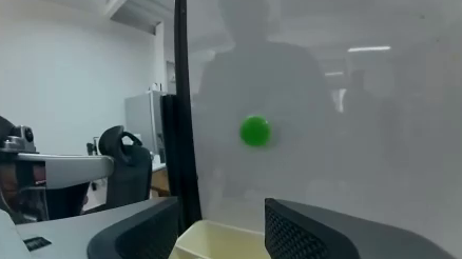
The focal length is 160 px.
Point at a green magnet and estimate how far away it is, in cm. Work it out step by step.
Pixel: (253, 132)
Endpoints: (239, 131), (270, 131)
Span in pixels = 270 - 239 = 31 px
Real span ≈ 3.0 cm
Distance = focal length · real span / span in pixels = 160 · 3.0 / 31 = 15.5 cm
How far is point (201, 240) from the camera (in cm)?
17.0
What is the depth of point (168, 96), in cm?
19.0
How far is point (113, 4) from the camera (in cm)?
177.5
